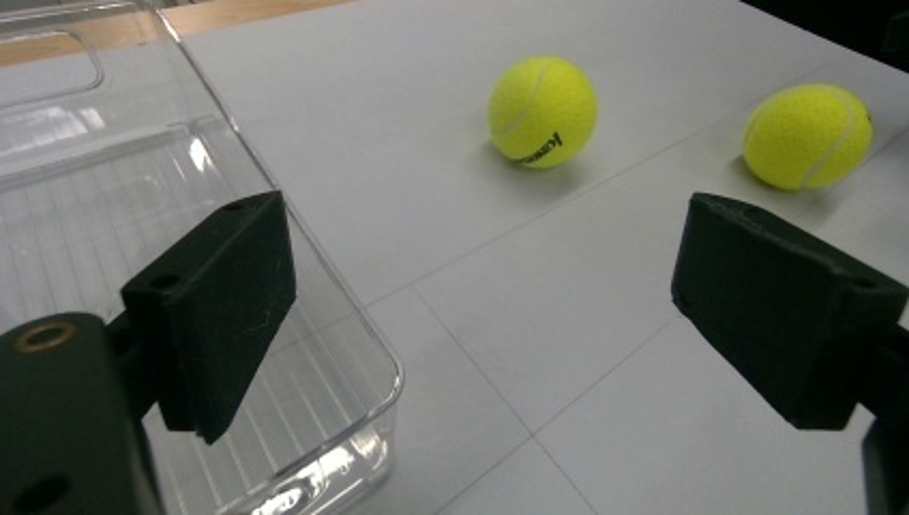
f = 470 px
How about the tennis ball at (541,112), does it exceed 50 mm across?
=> yep
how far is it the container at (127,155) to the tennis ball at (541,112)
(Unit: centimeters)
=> 24.3 cm
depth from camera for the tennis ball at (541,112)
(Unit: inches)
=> 10.2 in
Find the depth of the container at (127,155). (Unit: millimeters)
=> 273 mm
